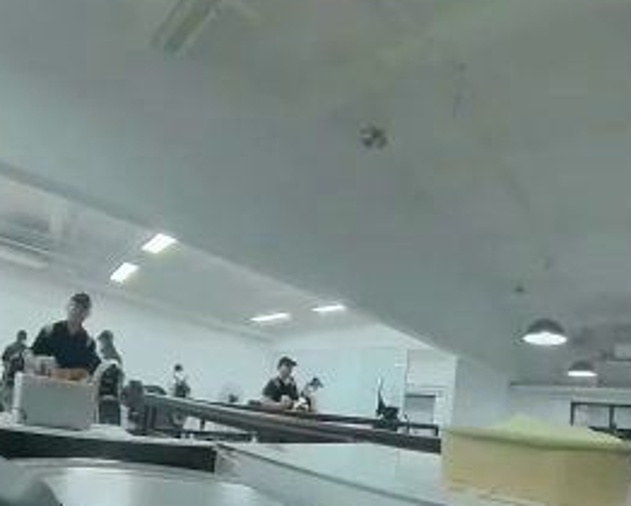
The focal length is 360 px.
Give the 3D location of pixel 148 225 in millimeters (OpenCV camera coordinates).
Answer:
(-1299, -254, 2995)

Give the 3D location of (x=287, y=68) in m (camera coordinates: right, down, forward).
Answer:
(-0.250, -1.388, 2.884)

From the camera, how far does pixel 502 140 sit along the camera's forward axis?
109.30 inches

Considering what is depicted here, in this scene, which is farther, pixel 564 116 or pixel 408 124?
pixel 408 124

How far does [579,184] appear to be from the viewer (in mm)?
2724

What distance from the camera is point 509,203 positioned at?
3.223 m

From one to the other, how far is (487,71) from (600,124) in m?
0.930

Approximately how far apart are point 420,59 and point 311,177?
132.1 cm

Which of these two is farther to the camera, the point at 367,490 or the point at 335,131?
the point at 335,131

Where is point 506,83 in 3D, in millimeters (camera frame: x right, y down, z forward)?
(1254, -1293, 2420)

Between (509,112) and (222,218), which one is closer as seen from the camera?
(509,112)

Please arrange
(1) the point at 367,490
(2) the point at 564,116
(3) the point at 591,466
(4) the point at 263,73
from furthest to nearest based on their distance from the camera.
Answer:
(4) the point at 263,73 > (2) the point at 564,116 > (1) the point at 367,490 > (3) the point at 591,466

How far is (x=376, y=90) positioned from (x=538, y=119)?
1.220 meters

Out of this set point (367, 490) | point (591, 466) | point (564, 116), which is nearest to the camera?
point (591, 466)

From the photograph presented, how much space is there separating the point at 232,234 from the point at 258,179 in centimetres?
49.7

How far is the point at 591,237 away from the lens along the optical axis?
3056mm

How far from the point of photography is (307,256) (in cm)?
353.4

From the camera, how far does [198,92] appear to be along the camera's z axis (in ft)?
9.415

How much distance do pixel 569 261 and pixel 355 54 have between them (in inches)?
115.24

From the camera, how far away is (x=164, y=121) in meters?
2.848

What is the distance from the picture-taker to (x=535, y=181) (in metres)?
2.920

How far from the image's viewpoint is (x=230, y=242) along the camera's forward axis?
3.244 meters

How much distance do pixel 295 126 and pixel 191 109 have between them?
2.668 ft
